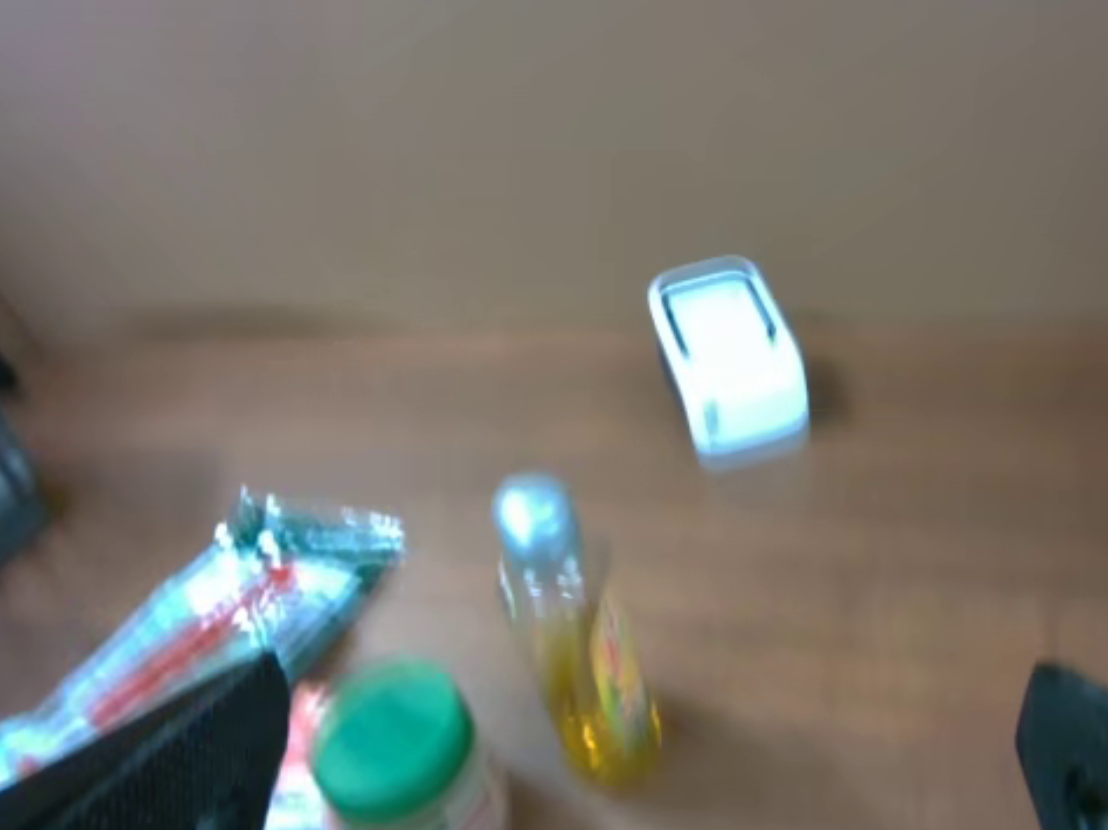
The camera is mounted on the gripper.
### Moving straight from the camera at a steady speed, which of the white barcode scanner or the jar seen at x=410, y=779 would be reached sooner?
the jar

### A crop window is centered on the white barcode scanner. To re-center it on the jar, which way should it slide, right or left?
left

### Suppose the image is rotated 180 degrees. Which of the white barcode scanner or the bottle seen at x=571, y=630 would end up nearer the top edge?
the bottle

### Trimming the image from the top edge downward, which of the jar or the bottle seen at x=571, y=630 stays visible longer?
the jar

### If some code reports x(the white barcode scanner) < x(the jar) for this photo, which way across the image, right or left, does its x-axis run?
left

